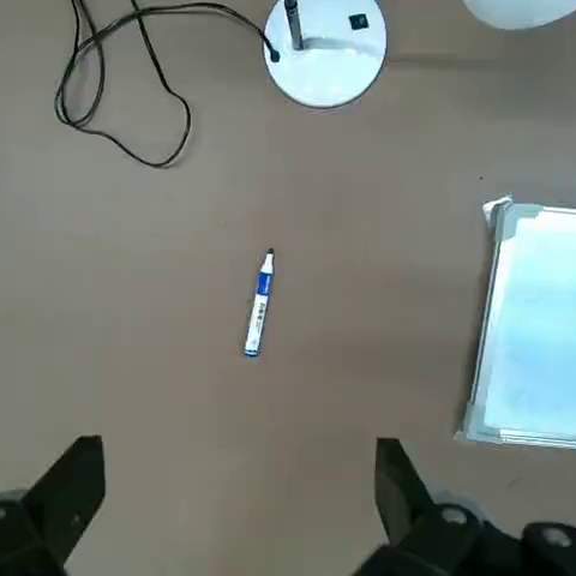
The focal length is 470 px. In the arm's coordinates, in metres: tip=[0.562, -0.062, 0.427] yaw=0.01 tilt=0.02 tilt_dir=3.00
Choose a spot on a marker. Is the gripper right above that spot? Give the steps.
Marker: pixel (267, 270)
Where the gripper would land: (272, 292)
Offset right in the image ≈ -0.007 m
Offset up in the image ≈ 0.029 m
Image right, in the arm's axes = (cos(yaw), sin(yaw)) = (cos(0.01), sin(0.01)) = (1.000, 0.010)
Image up, in the arm's axes = (-sin(yaw), cos(yaw)) = (-0.010, 1.000)
Move = offset right * image right + offset up * image up = -0.007 * (1.000, 0.010) + 0.029 * (-0.010, 1.000) = (-0.007, 0.029) m
Target = tip + move = (0.562, -0.062) + (-0.007, 0.029) = (0.555, -0.033) m
Length of the move = sqrt((-0.007)^2 + 0.029^2) = 0.030 m
Lined up (within 0.02 m)? 0.030 >= 0.02, so no
